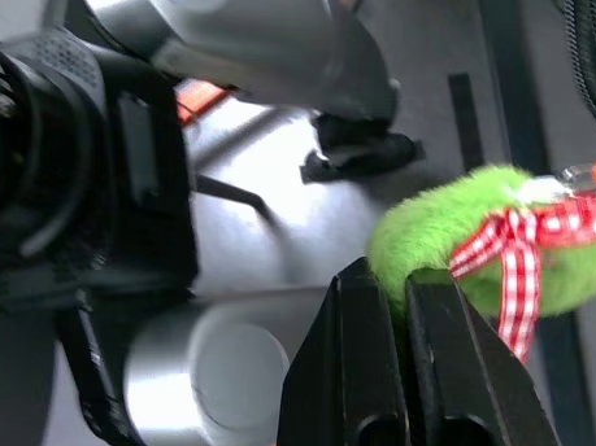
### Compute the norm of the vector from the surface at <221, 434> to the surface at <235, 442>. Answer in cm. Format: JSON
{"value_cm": 1.0}

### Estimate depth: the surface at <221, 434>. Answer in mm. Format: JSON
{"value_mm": 256}

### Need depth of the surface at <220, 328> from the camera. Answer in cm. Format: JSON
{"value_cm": 26.5}

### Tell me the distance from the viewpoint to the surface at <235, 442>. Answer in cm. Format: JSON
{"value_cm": 26.1}

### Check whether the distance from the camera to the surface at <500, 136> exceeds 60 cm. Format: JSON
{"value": true}

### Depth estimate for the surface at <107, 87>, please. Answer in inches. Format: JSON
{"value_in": 8.7}

